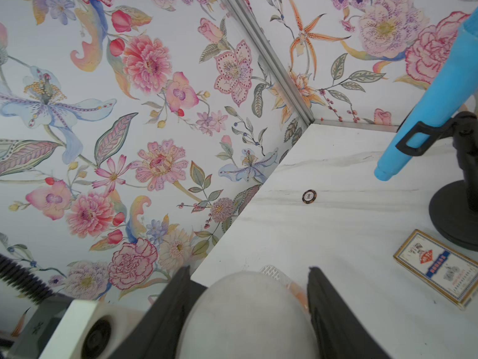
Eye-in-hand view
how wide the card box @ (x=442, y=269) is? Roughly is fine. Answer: 6 cm
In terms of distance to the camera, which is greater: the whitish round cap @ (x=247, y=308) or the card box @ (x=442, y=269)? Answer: the card box
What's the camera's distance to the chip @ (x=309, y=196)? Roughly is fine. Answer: 56 cm
